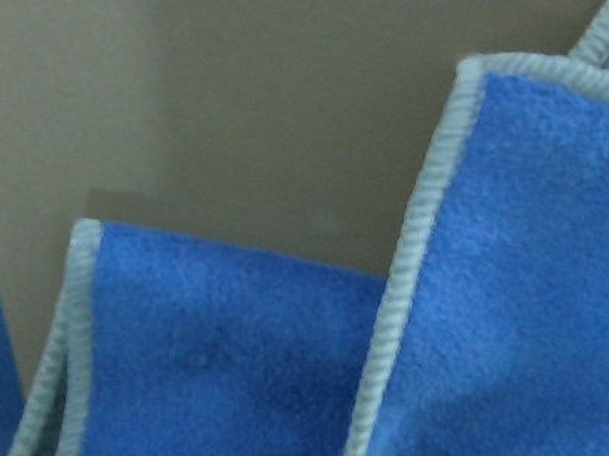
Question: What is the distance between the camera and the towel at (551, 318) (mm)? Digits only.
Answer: 152

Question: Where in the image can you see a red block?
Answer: No red block visible

